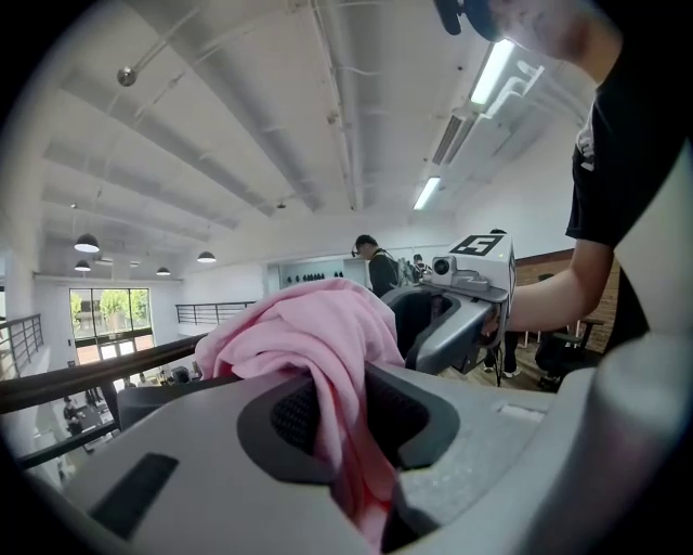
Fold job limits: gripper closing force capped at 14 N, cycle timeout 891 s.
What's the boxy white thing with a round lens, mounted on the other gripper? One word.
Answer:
Camera
Work out whether the spot at pixel column 272, row 215 or the spot at pixel column 355, row 397 is the more distant one.
Answer:
It's the spot at pixel column 272, row 215.
Give the range difference of the spot at pixel column 282, row 274 relative to the spot at pixel column 374, row 138.
Answer:
It's 3.39 m deeper.
Between the spot at pixel column 282, row 274 and the clothing @ column 315, row 336, what's the distance?
Answer:
5.88 m or so.
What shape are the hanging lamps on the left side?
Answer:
They're dome-shaped, like upturned bowls.
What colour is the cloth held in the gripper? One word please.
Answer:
Pink
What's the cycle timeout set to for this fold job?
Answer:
891 s
Checking: how far is the clothing @ column 315, row 336 from my camera right now?
Answer:
Maybe 0.10 m.
